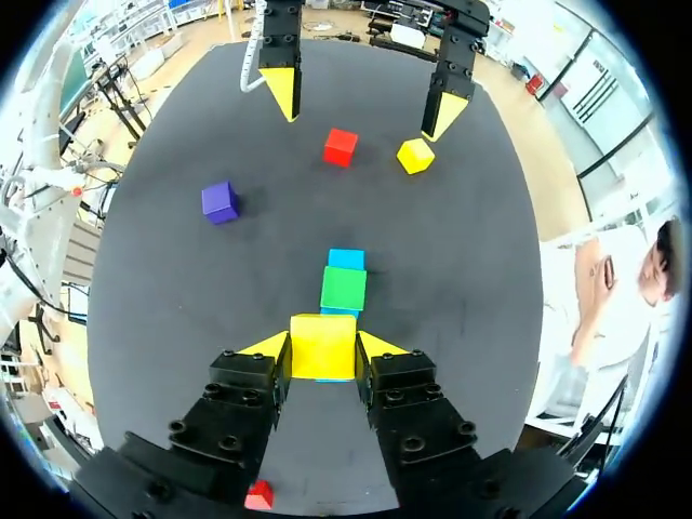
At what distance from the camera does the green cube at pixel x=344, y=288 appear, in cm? 16 cm
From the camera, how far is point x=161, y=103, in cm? 27 cm
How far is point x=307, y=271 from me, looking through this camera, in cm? 22 cm
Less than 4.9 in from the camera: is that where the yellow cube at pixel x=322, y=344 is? yes
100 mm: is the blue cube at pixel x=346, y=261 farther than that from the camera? yes
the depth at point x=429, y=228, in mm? 244 mm
